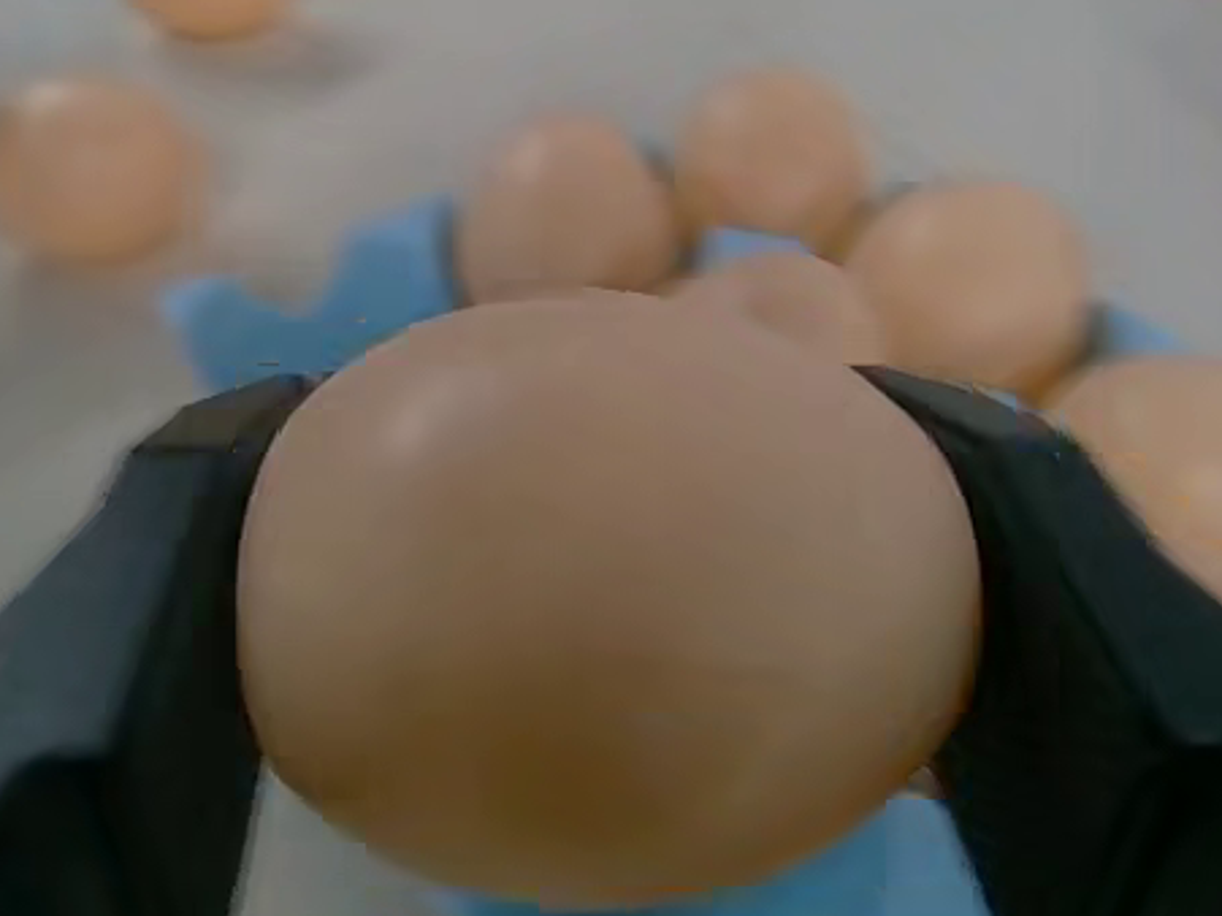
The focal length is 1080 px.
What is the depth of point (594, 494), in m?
0.066
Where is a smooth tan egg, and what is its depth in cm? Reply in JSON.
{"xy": [627, 621], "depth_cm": 6.4}
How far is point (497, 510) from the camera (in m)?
0.065
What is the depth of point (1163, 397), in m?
0.147
